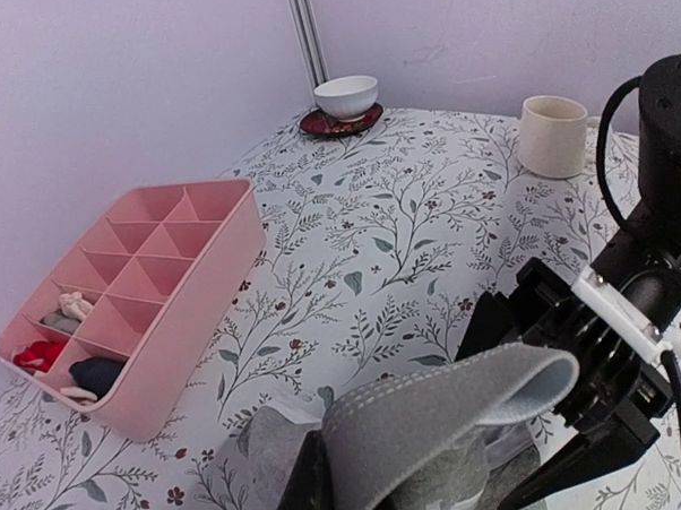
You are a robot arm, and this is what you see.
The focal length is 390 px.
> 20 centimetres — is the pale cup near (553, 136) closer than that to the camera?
No
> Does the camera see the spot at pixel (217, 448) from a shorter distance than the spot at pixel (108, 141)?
Yes
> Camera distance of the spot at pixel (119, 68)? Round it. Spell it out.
Forty-four centimetres
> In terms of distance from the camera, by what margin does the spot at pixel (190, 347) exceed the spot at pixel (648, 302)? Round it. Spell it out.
Twenty centimetres
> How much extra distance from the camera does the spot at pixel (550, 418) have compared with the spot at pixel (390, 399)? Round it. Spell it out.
Seventeen centimetres
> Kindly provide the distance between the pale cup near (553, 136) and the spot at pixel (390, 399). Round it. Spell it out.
Forty-six centimetres
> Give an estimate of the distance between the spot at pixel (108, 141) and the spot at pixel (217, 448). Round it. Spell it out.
Forty-three centimetres
